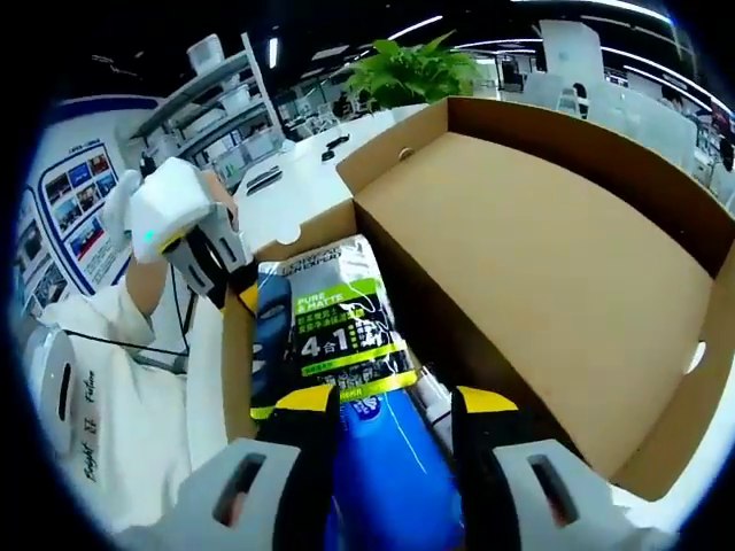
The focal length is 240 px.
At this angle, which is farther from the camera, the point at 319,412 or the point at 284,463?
the point at 319,412

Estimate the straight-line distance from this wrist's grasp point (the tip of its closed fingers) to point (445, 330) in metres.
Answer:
0.047

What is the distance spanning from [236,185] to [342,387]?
2427 millimetres

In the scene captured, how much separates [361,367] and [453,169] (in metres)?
0.174

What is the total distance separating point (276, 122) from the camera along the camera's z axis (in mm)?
1619

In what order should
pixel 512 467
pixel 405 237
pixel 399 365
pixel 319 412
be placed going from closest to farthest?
pixel 512 467 < pixel 319 412 < pixel 399 365 < pixel 405 237

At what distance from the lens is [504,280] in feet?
0.382

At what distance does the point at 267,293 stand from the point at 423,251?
5.84 inches

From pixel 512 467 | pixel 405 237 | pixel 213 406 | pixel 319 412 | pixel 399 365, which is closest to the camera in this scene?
pixel 512 467

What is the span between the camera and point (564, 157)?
0.438 ft

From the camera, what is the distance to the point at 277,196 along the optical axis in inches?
24.26

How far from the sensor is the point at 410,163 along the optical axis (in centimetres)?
22.5

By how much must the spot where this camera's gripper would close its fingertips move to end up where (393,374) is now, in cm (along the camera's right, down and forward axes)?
(-0.8, 0.3, 1.3)

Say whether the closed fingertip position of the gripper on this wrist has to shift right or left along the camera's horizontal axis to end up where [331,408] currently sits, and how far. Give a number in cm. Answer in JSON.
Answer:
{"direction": "left", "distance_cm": 3.7}

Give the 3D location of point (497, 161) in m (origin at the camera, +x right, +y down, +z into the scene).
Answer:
(0.091, -0.099, 0.169)

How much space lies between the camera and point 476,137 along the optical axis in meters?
0.209

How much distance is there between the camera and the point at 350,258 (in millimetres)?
217

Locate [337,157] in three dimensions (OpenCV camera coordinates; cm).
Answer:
(-17.0, -40.6, 71.7)

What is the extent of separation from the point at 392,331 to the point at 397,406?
0.053 meters

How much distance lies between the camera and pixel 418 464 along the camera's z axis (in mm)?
100

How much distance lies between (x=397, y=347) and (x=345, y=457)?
79 mm

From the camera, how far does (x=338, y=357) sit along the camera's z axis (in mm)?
153

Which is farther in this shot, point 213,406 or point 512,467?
point 213,406

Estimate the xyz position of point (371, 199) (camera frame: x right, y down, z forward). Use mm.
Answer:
(-16, -76, 218)

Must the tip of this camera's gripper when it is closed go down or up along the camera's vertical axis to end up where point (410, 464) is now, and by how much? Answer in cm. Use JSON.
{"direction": "down", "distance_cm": 4.2}

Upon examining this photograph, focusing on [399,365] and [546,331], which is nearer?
[546,331]

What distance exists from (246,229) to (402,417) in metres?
0.578
